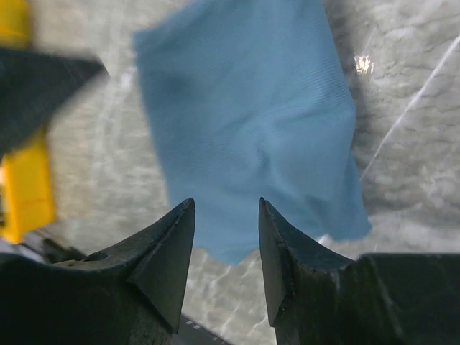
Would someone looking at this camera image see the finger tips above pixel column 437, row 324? yes
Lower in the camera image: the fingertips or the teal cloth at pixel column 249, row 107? the fingertips
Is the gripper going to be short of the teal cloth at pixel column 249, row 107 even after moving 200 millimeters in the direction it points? no
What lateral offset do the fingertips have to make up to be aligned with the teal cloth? right by 16 millimeters
